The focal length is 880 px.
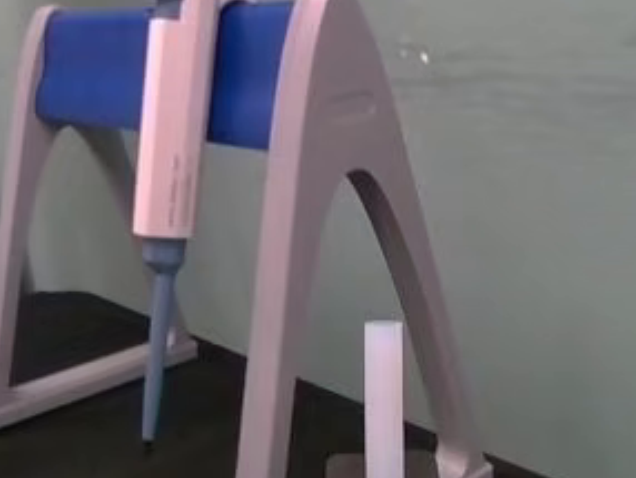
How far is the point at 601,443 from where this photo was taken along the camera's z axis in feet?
2.578

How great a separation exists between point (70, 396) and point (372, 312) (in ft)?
1.321

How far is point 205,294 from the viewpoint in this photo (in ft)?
3.944

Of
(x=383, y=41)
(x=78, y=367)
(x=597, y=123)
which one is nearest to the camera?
(x=78, y=367)

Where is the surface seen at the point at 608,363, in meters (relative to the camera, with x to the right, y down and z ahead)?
(0.248, 0.106, 0.756)

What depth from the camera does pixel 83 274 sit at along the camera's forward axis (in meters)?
1.573

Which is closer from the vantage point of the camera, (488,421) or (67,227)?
(488,421)

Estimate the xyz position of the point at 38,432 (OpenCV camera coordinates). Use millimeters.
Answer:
(-183, 126, 588)

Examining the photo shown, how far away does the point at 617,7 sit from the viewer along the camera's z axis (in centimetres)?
65.6

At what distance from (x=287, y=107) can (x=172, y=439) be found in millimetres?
282

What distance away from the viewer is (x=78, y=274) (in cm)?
158.9

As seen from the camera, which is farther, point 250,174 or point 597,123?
point 250,174

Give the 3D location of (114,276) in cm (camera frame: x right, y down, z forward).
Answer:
(-34.1, 6.1, 148.2)

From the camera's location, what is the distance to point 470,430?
476 mm

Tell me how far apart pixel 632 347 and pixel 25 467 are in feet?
1.572

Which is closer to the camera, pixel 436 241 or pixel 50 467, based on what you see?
pixel 50 467

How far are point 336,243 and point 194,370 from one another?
33.1 centimetres

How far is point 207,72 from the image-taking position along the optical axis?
0.410 meters

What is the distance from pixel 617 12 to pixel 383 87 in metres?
0.353

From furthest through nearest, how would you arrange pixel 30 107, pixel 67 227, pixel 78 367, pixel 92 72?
pixel 67 227
pixel 78 367
pixel 30 107
pixel 92 72

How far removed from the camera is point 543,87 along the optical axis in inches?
28.55

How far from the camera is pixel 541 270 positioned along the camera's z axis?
781 mm

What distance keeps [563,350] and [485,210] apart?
14.2cm
